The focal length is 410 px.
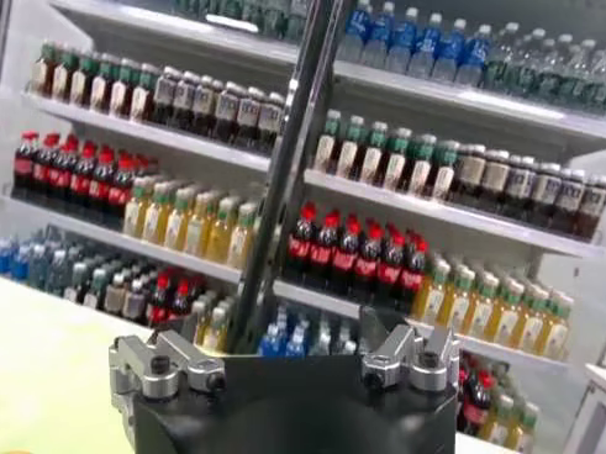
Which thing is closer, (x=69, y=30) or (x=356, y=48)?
(x=356, y=48)

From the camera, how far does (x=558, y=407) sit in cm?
129.8

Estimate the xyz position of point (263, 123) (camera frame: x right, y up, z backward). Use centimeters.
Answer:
(-11.2, 28.4, -112.5)

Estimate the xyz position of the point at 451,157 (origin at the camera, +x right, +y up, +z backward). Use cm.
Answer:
(38.4, 18.2, -110.0)

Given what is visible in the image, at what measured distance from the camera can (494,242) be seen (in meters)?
1.302

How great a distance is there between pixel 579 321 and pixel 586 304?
57 millimetres

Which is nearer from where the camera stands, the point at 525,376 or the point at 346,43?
the point at 346,43

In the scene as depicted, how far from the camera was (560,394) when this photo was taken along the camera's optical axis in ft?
4.320

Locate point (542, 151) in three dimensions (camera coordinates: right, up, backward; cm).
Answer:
(70.7, 22.5, -126.5)

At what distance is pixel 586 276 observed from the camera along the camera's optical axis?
1.297 meters

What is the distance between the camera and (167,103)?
3.713ft

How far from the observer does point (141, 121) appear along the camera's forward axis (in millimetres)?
1144

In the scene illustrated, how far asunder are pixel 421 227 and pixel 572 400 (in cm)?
70.2

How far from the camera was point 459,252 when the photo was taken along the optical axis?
1304 mm

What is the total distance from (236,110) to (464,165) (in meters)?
0.628

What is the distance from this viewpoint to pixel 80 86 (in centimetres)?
113.3

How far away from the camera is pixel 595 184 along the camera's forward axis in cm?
108.3

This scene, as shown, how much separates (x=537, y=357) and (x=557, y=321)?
0.120 metres

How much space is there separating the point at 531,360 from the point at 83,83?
4.749 feet

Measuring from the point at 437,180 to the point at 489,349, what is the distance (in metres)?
0.456
